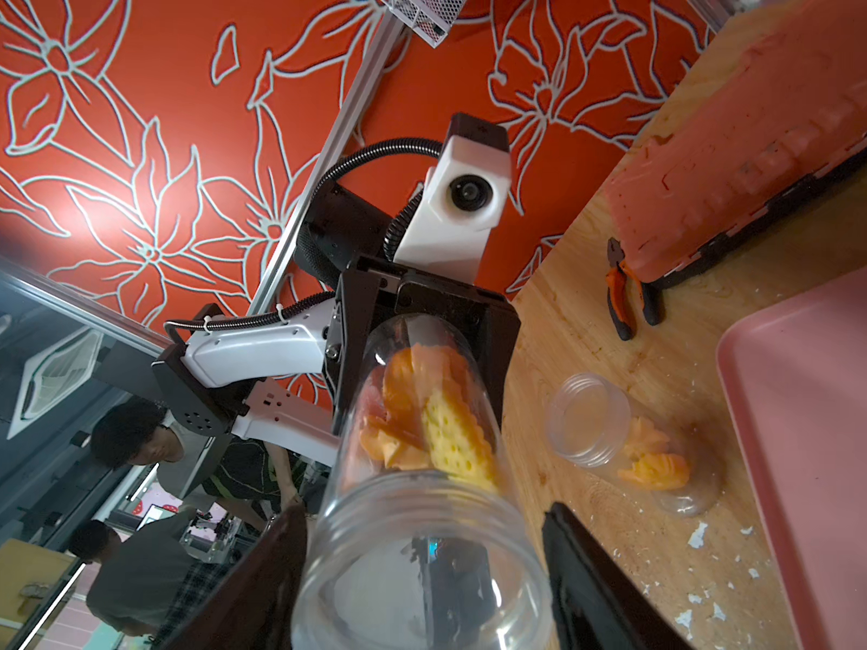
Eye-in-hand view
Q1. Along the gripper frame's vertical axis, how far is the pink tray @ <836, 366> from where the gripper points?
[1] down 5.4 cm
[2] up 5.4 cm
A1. 1

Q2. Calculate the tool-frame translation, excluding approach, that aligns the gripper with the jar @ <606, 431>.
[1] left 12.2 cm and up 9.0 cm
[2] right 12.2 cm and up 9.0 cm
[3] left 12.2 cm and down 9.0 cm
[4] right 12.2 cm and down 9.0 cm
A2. 4

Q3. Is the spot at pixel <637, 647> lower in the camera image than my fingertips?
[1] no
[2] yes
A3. 2

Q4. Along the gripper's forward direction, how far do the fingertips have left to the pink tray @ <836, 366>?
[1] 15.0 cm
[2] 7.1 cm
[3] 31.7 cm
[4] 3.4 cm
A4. 1

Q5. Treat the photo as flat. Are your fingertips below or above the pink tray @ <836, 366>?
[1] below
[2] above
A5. 1

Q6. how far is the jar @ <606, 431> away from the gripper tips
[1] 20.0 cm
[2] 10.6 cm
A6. 1

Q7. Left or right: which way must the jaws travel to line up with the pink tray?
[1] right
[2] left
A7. 1

